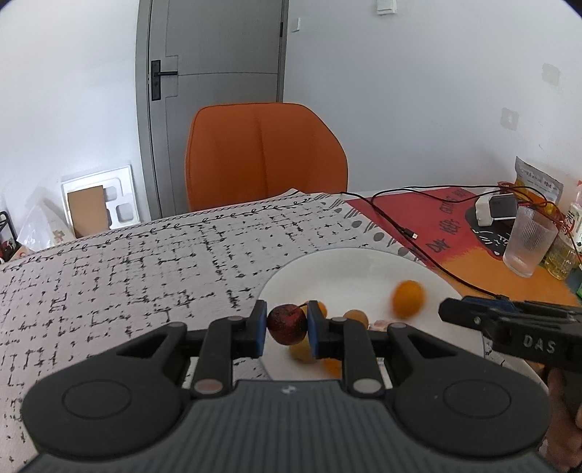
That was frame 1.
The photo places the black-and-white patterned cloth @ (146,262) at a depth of 30.5 cm.
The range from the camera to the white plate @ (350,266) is 28.4 cm.
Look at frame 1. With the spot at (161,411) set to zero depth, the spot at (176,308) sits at 20.2 cm.
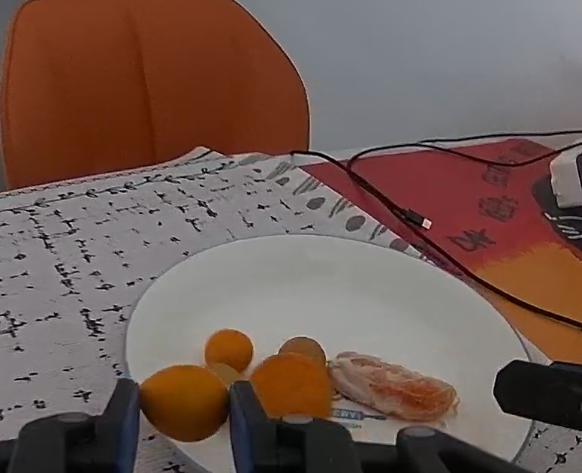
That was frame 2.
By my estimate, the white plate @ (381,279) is 34.3 cm from the camera.
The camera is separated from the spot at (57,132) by 62.8 cm.
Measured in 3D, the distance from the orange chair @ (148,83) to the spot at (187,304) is 56.1 cm.
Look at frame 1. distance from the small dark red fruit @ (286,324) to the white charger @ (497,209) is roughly 55.3 cm
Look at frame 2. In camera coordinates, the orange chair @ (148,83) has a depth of 77.0 cm.
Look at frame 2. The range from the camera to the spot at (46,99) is 61.5 cm.
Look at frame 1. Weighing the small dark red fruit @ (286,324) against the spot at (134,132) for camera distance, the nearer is the small dark red fruit @ (286,324).
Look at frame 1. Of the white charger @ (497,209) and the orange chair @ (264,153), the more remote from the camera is the orange chair.
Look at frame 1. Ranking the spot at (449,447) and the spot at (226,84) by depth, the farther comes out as the spot at (226,84).
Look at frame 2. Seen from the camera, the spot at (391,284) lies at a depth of 34.1 cm.
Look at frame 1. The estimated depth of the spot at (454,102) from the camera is 63.8 cm.
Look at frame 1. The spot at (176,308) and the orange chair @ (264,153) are 56.7 cm apart.
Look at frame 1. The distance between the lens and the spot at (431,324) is 23.4 cm.
